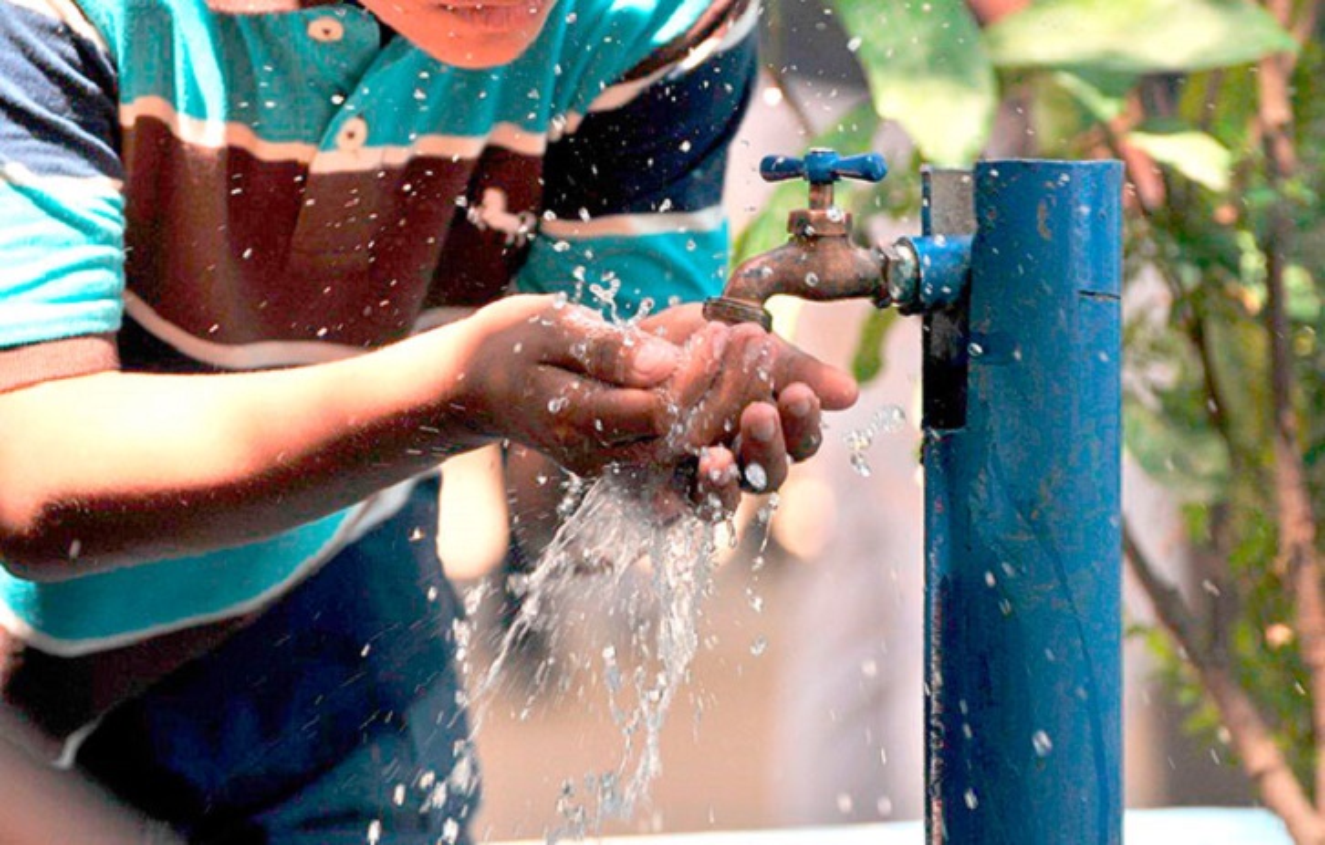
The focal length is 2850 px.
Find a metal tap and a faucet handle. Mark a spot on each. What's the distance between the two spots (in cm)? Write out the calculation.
Metal tap: pixel (809, 245), depth ≈ 133.1 cm
Faucet handle: pixel (824, 166), depth ≈ 132.3 cm
Gap across the image ≈ 3.7 cm
Depth gap = 133.1 - 132.3 = 0.8 cm
Straight-line distance = √(gap across the image² + depth gap²) = √(3.7² + 0.8²) = 3.8 cm
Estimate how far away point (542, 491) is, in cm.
181.9
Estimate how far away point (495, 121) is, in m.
1.701
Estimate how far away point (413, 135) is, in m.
1.671
